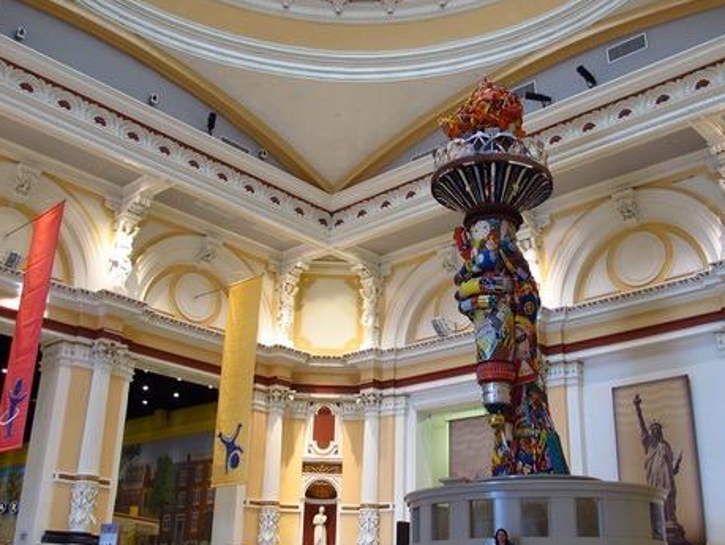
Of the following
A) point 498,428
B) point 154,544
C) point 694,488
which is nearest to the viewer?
point 498,428

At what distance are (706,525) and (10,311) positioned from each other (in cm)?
1283

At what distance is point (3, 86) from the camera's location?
14.7 meters

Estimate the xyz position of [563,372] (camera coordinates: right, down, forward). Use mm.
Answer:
(4034, 2000, 16494)

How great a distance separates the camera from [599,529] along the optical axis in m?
8.96

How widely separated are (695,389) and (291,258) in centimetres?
989

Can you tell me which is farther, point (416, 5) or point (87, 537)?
point (416, 5)

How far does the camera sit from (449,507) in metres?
9.71

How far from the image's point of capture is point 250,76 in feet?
64.5

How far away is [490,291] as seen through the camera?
1085cm

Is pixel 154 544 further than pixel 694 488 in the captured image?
Yes

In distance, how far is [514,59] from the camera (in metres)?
18.8

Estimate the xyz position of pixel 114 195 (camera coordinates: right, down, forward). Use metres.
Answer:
(-5.14, -1.61, 17.30)

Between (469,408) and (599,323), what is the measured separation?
3.94m

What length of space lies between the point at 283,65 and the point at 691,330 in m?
11.0

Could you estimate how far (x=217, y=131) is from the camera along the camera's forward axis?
1985cm

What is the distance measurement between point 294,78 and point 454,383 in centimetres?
815

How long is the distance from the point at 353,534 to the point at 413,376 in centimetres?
375

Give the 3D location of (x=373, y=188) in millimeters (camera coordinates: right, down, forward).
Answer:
(266, -1993, 19566)

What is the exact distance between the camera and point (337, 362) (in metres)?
20.0

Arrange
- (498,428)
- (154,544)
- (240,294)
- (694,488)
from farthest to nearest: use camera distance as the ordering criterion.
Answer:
(154,544)
(240,294)
(694,488)
(498,428)

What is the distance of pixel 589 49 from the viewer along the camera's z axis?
18.0 metres

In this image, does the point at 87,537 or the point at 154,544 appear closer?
the point at 87,537
